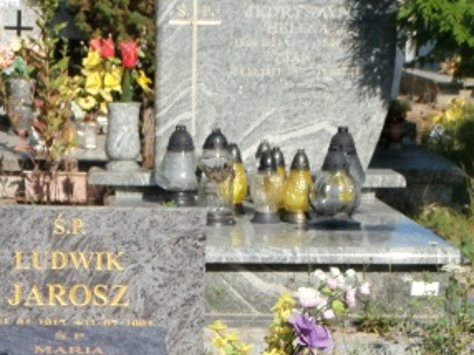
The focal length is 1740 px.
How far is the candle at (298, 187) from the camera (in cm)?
765.0
